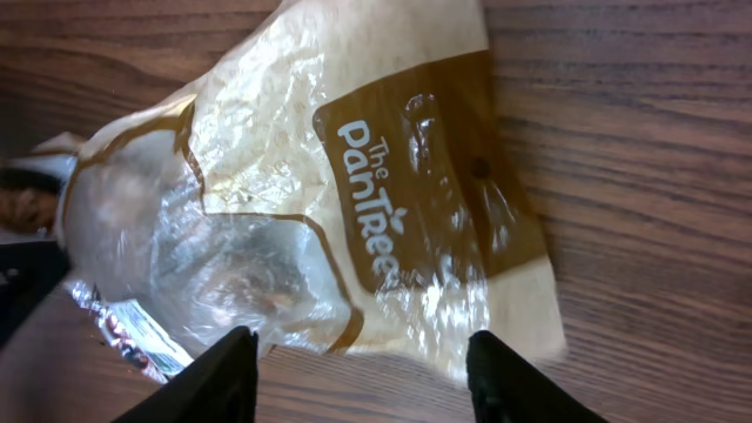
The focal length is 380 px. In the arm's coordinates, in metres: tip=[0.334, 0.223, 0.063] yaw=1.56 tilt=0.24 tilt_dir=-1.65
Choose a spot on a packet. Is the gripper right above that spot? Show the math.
Packet: pixel (296, 206)
Going straight down, the gripper lands at: (414, 227)
Offset right in the picture ≈ -0.038 m
Offset up in the picture ≈ 0.018 m
Picture right, in the arm's axes = (cos(yaw), sin(yaw)) = (cos(1.56), sin(1.56)) = (0.011, 1.000)
Picture up, in the arm's axes = (-sin(yaw), cos(yaw)) = (-1.000, 0.011)
Move = offset right × picture right + offset up × picture up = -0.038 × (0.011, 1.000) + 0.018 × (-1.000, 0.011) = (-0.018, -0.038) m
New position = tip + move = (0.334, 0.223) + (-0.018, -0.038) = (0.316, 0.185) m
Distance to move = √((-0.018)² + (-0.038)²) = 0.042 m
Lined up (within 0.02 m)? 0.042 ≥ 0.02, so no
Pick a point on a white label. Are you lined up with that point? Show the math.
White label: pixel (142, 334)
Going straight down, the gripper lands at: (414, 227)
Offset right in the picture ≈ -0.109 m
Offset up in the picture ≈ -0.044 m
Picture right, in the arm's axes = (cos(yaw), sin(yaw)) = (cos(1.56), sin(1.56)) = (0.011, 1.000)
Picture up, in the arm's axes = (-sin(yaw), cos(yaw)) = (-1.000, 0.011)
Move = offset right × picture right + offset up × picture up = -0.109 × (0.011, 1.000) + (-0.044) × (-1.000, 0.011) = (0.043, -0.109) m
New position = tip + move = (0.334, 0.223) + (0.043, -0.109) = (0.377, 0.114) m
Distance to move = √(0.043² + (-0.109)²) = 0.117 m
Lined up (within 0.02 m)? 0.117 ≥ 0.02, so no
